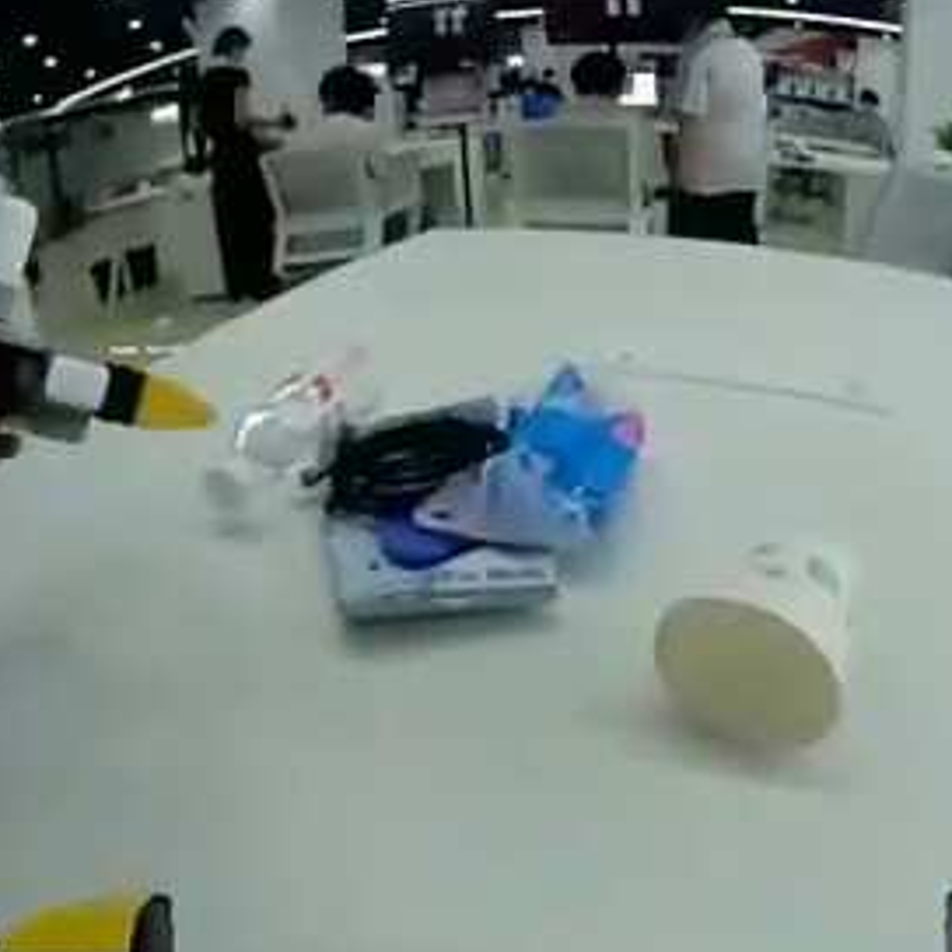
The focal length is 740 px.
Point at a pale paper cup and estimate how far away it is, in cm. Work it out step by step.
Position in the image: (747, 652)
Edges: (656, 642), (848, 642)
Span in pixels = 848 − 656 = 192 px
Physical span ≈ 7.3 cm
Distance from the camera = focal length × physical span ÷ span in pixels = 740 × 7.3 ÷ 192 = 28.1 cm
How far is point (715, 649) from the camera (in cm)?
27.1
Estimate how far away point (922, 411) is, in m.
0.538
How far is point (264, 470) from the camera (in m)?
0.475
